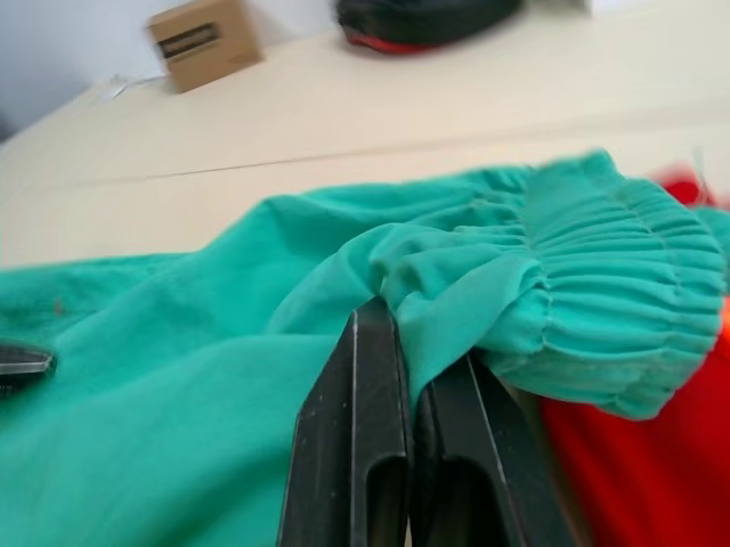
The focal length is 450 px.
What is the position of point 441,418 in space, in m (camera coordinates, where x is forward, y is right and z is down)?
(0.059, 0.010, 0.020)

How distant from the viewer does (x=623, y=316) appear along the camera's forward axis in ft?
0.235

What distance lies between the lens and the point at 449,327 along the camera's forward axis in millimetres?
68

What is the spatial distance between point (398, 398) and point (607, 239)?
5.8cm

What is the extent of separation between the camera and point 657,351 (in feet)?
0.224

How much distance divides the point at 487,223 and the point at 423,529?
3.56 inches

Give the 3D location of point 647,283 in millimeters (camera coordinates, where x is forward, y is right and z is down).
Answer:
(75, 47, 2)

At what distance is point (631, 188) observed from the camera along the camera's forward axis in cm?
10.6

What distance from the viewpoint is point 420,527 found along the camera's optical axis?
0.200 feet

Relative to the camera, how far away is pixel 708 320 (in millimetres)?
68

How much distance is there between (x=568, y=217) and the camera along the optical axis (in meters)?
0.106

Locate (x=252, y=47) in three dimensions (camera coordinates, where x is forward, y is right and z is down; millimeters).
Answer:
(652, -165, -326)

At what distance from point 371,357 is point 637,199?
76mm

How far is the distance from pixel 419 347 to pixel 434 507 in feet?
0.071

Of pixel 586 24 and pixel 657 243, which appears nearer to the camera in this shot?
pixel 657 243

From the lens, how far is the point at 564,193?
11.9 cm

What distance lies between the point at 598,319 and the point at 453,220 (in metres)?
0.072

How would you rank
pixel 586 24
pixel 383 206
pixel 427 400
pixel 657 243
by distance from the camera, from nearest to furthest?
pixel 427 400 < pixel 657 243 < pixel 383 206 < pixel 586 24

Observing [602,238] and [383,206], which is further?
[383,206]

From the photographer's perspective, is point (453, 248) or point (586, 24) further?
point (586, 24)

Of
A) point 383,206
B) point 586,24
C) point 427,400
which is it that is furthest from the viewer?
point 586,24

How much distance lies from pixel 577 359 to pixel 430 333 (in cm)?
2.4

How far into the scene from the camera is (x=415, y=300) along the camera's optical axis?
0.079 meters
